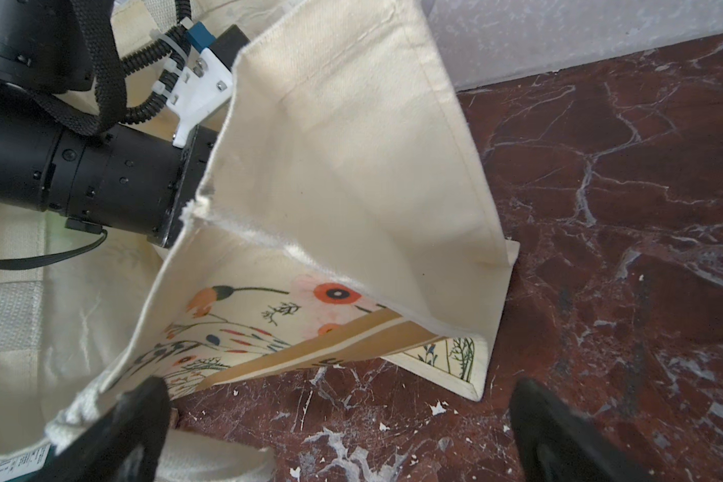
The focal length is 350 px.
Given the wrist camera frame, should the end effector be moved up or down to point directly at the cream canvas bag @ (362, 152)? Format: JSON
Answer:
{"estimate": "up"}
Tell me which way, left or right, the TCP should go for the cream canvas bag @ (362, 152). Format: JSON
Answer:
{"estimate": "right"}
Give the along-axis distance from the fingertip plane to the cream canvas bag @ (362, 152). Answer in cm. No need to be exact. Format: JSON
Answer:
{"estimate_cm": 11}
